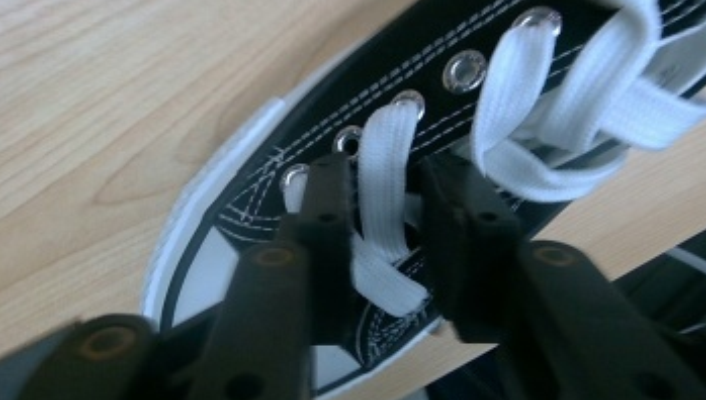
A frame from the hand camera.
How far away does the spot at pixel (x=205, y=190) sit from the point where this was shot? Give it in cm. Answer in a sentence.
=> The distance between the lens and the spot at pixel (x=205, y=190) is 13.6 centimetres.
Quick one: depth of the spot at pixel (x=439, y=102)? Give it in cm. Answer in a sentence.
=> By my estimate, the spot at pixel (x=439, y=102) is 11.5 centimetres from the camera.
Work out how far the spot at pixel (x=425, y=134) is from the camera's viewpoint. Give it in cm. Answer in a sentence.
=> Measured from the camera, the spot at pixel (x=425, y=134) is 11.9 centimetres away.
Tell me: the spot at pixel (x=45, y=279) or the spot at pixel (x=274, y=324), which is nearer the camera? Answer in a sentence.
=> Between the spot at pixel (x=274, y=324) and the spot at pixel (x=45, y=279), the nearer to the camera turns out to be the spot at pixel (x=274, y=324).
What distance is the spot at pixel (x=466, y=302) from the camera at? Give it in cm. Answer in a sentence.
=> Seen from the camera, the spot at pixel (x=466, y=302) lies at a depth of 8.6 centimetres.
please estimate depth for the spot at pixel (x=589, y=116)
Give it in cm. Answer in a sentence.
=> From the lens, the spot at pixel (x=589, y=116) is about 10.7 centimetres away.
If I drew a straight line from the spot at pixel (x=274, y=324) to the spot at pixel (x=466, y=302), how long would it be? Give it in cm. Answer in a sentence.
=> The distance of the spot at pixel (x=274, y=324) from the spot at pixel (x=466, y=302) is about 4.1 centimetres.
